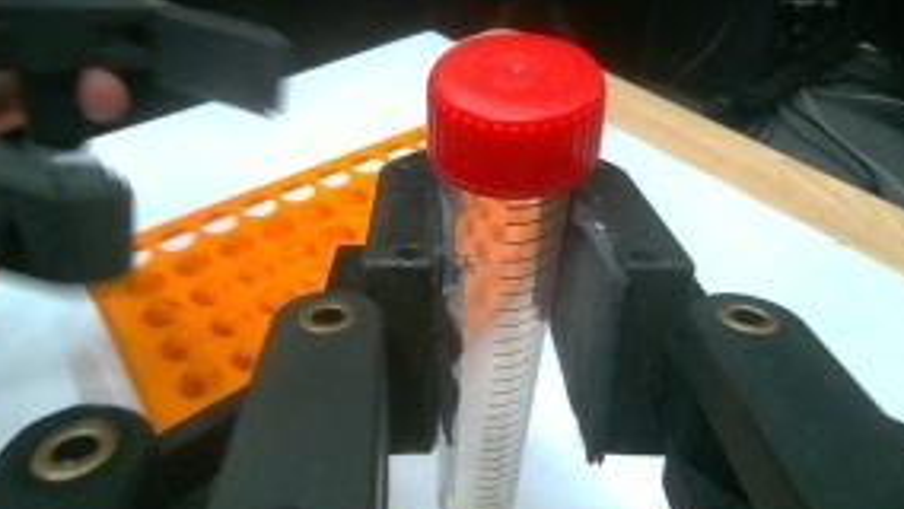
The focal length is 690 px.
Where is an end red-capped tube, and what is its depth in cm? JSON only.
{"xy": [482, 122], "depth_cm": 7.3}
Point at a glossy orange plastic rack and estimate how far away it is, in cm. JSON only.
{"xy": [233, 259], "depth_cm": 33.2}
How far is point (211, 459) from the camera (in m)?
0.067
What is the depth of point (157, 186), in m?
0.461
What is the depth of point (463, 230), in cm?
8.4
